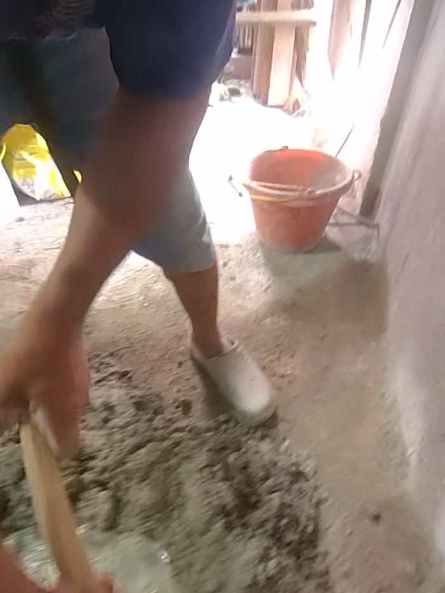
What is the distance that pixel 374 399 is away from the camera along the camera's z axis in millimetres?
767

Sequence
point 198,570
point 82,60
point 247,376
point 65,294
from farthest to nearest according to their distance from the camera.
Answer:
1. point 247,376
2. point 198,570
3. point 82,60
4. point 65,294

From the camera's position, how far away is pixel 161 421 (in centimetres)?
68.0

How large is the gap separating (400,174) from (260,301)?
0.45m

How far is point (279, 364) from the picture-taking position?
2.778ft

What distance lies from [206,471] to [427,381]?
1.211 feet

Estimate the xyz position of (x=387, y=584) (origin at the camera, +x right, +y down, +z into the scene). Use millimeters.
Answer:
(239, 418, 557)

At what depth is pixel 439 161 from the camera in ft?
2.24

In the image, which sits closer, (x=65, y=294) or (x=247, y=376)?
(x=65, y=294)

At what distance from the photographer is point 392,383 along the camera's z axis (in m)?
0.76

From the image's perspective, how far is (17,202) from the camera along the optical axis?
4.191 ft

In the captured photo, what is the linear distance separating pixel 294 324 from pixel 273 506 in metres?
0.43

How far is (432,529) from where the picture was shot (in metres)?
0.55

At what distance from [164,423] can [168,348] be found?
0.22m

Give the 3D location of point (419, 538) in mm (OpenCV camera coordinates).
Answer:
(296, 362, 575)

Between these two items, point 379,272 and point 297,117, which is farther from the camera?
point 297,117

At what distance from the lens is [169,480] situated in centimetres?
56.0

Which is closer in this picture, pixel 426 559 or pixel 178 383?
pixel 426 559

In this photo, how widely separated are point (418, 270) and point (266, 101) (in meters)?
1.48

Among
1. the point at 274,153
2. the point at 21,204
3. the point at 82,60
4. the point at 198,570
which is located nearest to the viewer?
the point at 82,60

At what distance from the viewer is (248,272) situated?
3.516ft

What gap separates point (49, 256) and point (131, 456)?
2.527 feet

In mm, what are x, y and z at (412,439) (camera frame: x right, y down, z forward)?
(321, 243, 650)
